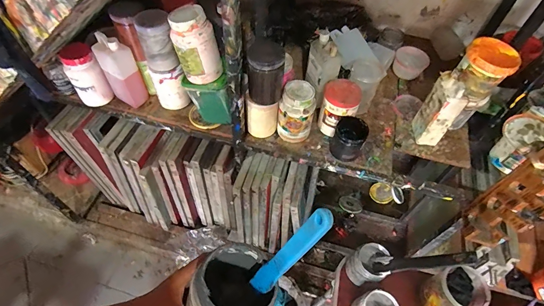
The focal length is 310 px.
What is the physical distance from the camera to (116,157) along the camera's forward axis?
1045 mm

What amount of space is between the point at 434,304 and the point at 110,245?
1364 millimetres

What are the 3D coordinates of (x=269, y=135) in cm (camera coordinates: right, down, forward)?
(-0.8, -5.3, 92.6)

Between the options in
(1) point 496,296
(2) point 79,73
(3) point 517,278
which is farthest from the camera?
(3) point 517,278

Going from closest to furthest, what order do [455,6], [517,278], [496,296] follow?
[496,296] < [455,6] < [517,278]

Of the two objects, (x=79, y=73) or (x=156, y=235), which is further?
(x=156, y=235)

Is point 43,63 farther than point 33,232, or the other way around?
point 33,232

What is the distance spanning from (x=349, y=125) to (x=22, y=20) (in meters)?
0.718

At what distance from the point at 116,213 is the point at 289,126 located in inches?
40.41

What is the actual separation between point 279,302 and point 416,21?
1.207 metres

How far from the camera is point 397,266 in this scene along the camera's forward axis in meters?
0.677

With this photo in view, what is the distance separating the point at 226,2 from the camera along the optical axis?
577 millimetres

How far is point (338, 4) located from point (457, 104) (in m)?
0.623

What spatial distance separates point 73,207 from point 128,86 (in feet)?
2.873

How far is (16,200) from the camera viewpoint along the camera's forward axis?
1.499 metres

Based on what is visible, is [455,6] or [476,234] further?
[455,6]

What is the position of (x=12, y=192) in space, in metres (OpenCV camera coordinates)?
(-1.249, 0.190, 1.497)

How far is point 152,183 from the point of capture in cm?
111.0

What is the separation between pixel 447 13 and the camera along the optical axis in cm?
113.5

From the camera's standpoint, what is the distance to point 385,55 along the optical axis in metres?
1.040

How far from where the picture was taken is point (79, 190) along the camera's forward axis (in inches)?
59.17

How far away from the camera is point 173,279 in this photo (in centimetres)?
43.4

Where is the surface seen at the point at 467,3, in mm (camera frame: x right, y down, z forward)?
(674, -514, 1086)
